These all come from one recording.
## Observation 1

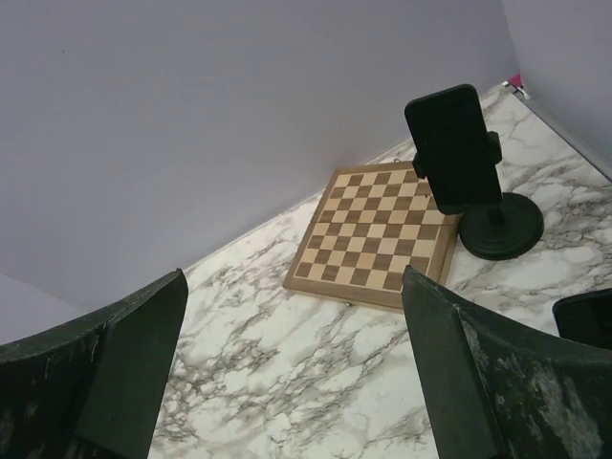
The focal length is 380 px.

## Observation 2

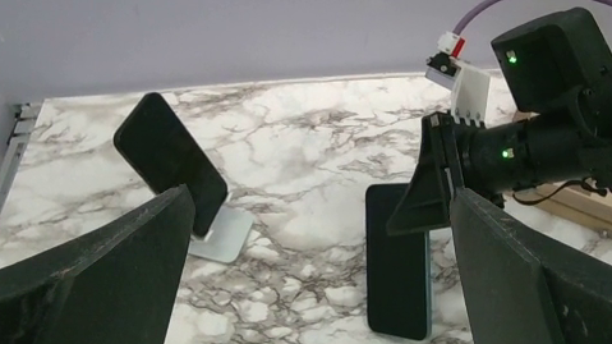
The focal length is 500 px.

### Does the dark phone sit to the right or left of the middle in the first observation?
right

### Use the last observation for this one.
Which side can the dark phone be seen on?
left

